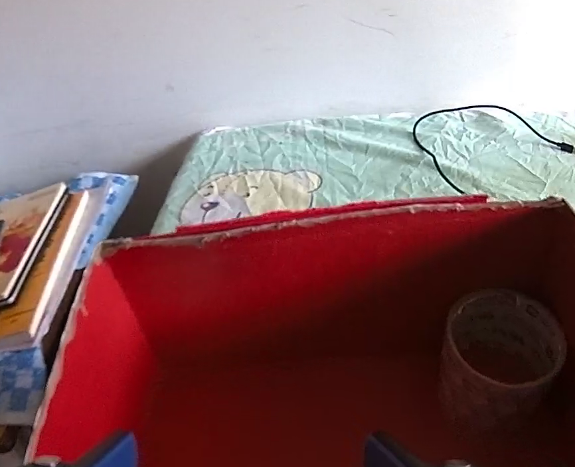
- between the spot at [343, 259] and the spot at [424, 22] which is further from camera
- Farther: the spot at [424, 22]
- Give me the depth of the spot at [36, 321].
- About 44.6 cm.
- How far into the scene is the spot at [480, 180], counting from the camera?
- 53.3 cm or so.
- Give the 3D distance separating the spot at [343, 67] and the spot at [36, 321].
- It's about 50.0 cm.
